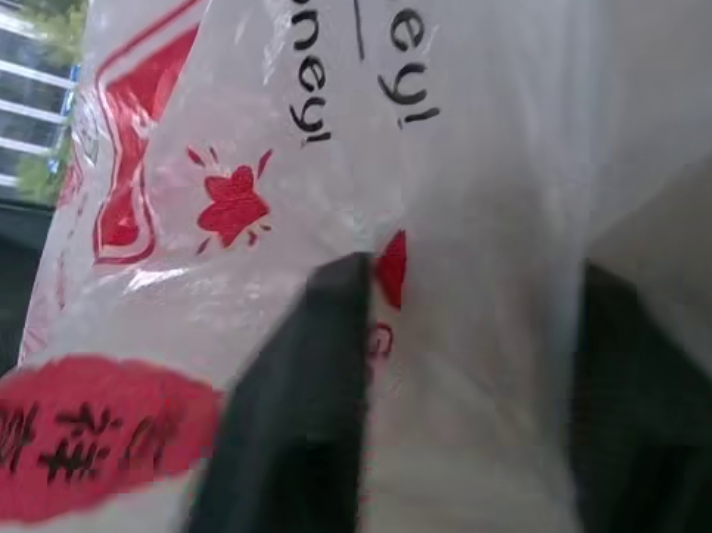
**Range to pixel (x=271, y=181), in inches? Tell me briefly.**
Roughly 5.0 inches from the viewpoint.

**Is pixel (x=218, y=215) at a shallower depth than pixel (x=280, y=80)?**
no

**So how far is pixel (x=280, y=80) from pixel (x=218, y=215), in inches? Tell me briefly.**
approx 1.6 inches

**hey which is further back, pixel (x=123, y=158) or pixel (x=243, y=215)
Tell me briefly.**
That's pixel (x=123, y=158).

**Depth estimate for pixel (x=123, y=190), please. [inches] Tell me briefly.**
Around 7.0 inches.

**If you stretched a string from pixel (x=123, y=190) straight to pixel (x=123, y=158), how long would it be, in inches? Tell me briefly.**
Around 0.4 inches, point to point.

**Tell me how far into the scene pixel (x=236, y=286) sits, measured from the camera. [inches] Tell me briefly.**
Approximately 5.6 inches.

